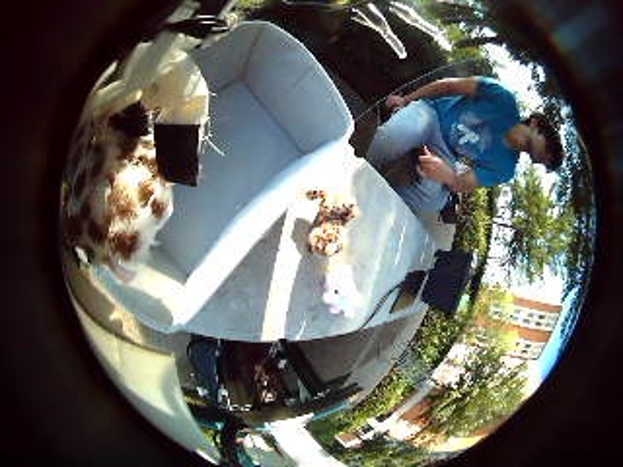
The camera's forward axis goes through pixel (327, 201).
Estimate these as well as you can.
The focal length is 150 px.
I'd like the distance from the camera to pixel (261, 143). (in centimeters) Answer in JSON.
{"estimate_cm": 24.7}
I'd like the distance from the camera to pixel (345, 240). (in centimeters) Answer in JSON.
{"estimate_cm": 30.5}
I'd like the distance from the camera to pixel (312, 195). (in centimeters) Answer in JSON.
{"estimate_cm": 29.7}
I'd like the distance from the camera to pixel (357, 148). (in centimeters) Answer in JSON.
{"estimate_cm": 111.6}
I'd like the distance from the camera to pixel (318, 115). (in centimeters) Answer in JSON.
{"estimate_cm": 19.4}
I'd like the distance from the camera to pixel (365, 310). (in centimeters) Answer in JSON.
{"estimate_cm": 51.7}
